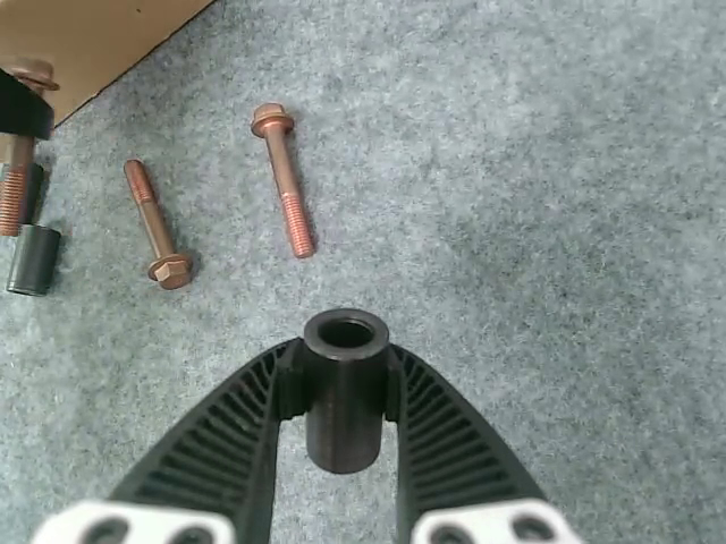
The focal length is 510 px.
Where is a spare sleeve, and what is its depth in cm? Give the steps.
Location: (33, 258)
Edge pixels: (27, 294), (42, 226)
Apparent size = √((42 - 27)² + (294 - 226)²) = 70 px
Real size ≈ 3.4 cm
Depth = focal length × real size / apparent size = 510 × 3.4 / 70 = 24.8 cm
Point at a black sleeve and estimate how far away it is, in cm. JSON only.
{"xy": [343, 397], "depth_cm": 11.7}
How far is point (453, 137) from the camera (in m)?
0.233
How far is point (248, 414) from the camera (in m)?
0.101
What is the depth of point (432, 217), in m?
0.228
